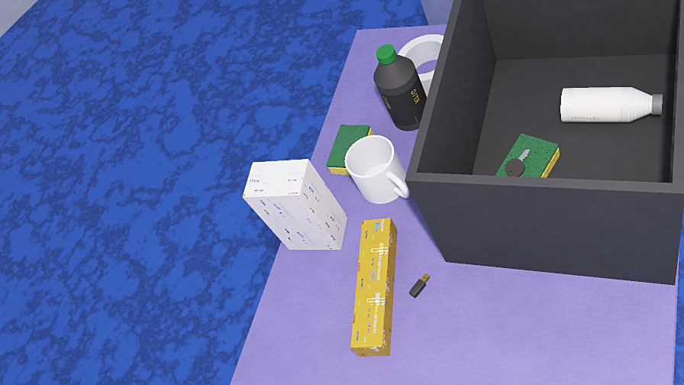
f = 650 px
<question>The surface at 341,215 is how far from the camera? Reply in plain English.</question>
<answer>The surface at 341,215 is at a depth of 41.0 in.</answer>
<question>the surface at 310,140 further from lens than the surface at 521,17</question>
<answer>yep</answer>
<question>Calculate the distance from the surface at 246,198 to the key at pixel 516,165. Reply in plain English.</question>
<answer>Going straight from the surface at 246,198 to the key at pixel 516,165 covers 15.6 in.</answer>
<question>Estimate the camera's range to the key at pixel 516,165. Reply in plain English.</question>
<answer>The key at pixel 516,165 sits 37.7 in from the camera.</answer>
<question>How far is the surface at 600,55 from where the picture was taken? Reply in plain English.</question>
<answer>The surface at 600,55 sits 41.4 in from the camera.</answer>
<question>Camera-to-box at pixel 375,289 range? Reply in plain English.</question>
<answer>The picture puts the box at pixel 375,289 at a depth of 36.7 in.</answer>
